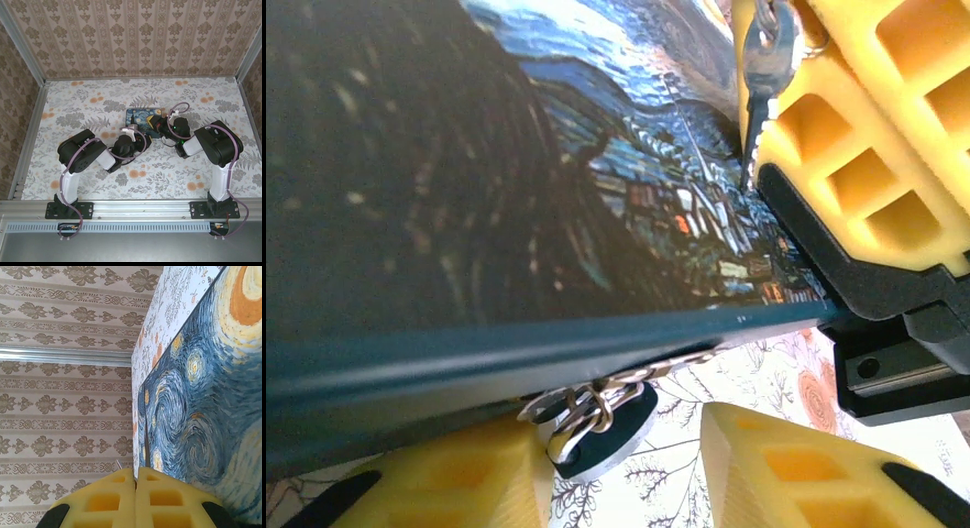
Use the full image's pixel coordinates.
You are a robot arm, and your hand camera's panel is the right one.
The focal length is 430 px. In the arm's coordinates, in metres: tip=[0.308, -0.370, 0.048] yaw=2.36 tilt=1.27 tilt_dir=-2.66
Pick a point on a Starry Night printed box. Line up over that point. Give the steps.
Starry Night printed box: at (487, 198)
Spot straight below the gripper: (628, 422)
Offset right in the picture ≈ -0.058 m
Offset up in the picture ≈ -0.007 m, after correcting for the viewing angle (in raw pixels, the point is above the landing spot)
Picture right, in the arm's axes = (cos(yaw), sin(yaw)) = (cos(2.36), sin(2.36)) = (-0.710, 0.704)
Picture up, in the arm's axes = (-sin(yaw), cos(yaw)) = (-0.704, -0.710)
Move = offset right × picture right + offset up × picture up = -0.058 × (-0.710, 0.704) + (-0.007) × (-0.704, -0.710) = (0.046, -0.036) m
Target = tip + move = (0.308, -0.370) + (0.046, -0.036) = (0.354, -0.406) m
Length of the move = √(0.046² + (-0.036)²) = 0.058 m
Lined up before moving (within 0.02 m)? 0.058 ≥ 0.02, so no
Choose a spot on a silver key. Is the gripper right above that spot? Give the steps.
Silver key: at (757, 89)
Spot straight below the gripper: (628, 422)
Offset right in the picture ≈ -0.025 m, after correcting for the viewing angle (in raw pixels, the point is right of the landing spot)
Offset up in the picture ≈ 0.036 m
Picture right, in the arm's axes = (cos(yaw), sin(yaw)) = (cos(2.36), sin(2.36)) = (-0.710, 0.704)
Picture up, in the arm's axes = (-sin(yaw), cos(yaw)) = (-0.704, -0.710)
Move = offset right × picture right + offset up × picture up = -0.025 × (-0.710, 0.704) + 0.036 × (-0.704, -0.710) = (-0.008, -0.043) m
Target = tip + move = (0.308, -0.370) + (-0.008, -0.043) = (0.300, -0.413) m
Length of the move = √((-0.008)² + (-0.043)²) = 0.044 m
Lined up (within 0.02 m)? 0.044 ≥ 0.02, so no
